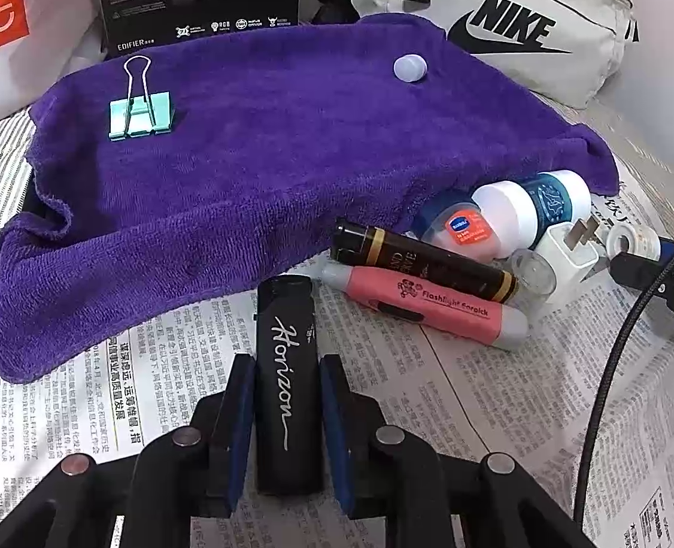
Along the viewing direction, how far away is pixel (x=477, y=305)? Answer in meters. The depth is 0.139 m.
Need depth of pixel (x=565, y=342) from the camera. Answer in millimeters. Looks like 146 mm.
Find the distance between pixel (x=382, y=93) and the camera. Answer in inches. Looks like 10.0 in.
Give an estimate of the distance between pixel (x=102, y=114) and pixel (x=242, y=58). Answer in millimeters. They're about 117 mm apart.
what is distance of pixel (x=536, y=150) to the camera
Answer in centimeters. Approximately 17.4 cm.
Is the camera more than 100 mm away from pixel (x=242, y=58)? Yep.
